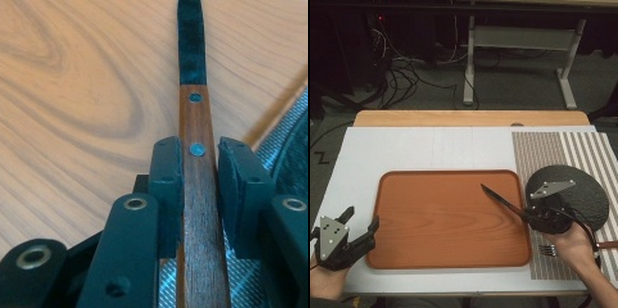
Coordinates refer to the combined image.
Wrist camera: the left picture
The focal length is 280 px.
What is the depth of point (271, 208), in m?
0.070
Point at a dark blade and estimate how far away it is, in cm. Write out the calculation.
Pixel: (191, 39)
Opposite edges: (179, 42), (205, 41)
Size in pixels = sqrt((205 - 179)^2 + (42 - 41)^2) = 26 px
Physical size: about 1.4 cm
Depth = focal length * physical size / size in pixels = 280 * 1.4 / 26 = 15.1 cm
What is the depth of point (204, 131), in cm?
10.9
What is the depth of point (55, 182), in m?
0.141
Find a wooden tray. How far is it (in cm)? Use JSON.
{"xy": [32, 116], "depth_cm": 15.4}
